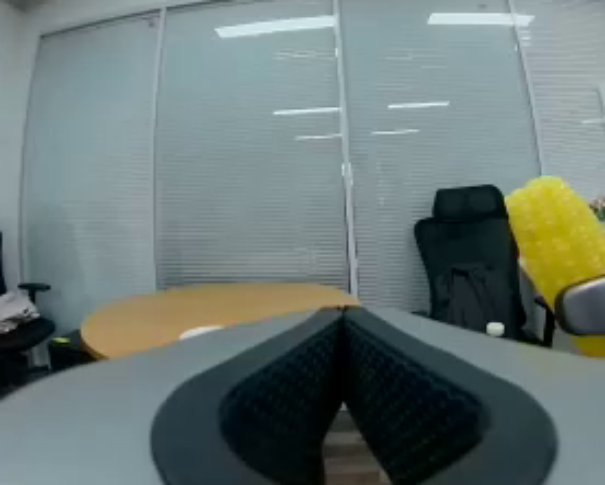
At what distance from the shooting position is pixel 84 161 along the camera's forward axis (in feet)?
5.958

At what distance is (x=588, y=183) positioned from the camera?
144.3cm

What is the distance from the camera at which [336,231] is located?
165.5 centimetres

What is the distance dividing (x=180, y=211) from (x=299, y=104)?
0.855m

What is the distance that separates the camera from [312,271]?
5.571 feet

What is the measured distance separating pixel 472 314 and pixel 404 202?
0.618m

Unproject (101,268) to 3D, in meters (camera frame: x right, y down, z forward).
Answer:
(-1.174, 0.200, 1.878)

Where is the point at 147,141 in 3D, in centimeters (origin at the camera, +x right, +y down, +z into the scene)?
(-88.5, -52.9, 174.0)

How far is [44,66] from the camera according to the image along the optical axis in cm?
179.6

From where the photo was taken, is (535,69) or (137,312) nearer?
(137,312)

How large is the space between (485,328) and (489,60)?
136.9 centimetres

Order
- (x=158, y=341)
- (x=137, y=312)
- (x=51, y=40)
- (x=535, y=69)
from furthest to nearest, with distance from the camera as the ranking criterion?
(x=51, y=40)
(x=535, y=69)
(x=137, y=312)
(x=158, y=341)

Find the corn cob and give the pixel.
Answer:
(579, 249)

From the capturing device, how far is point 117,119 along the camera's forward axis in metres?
1.752

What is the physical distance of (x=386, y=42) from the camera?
4.886 feet

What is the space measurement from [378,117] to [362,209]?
1.569 feet

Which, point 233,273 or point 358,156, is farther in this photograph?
point 233,273

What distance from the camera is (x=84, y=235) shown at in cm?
187.1
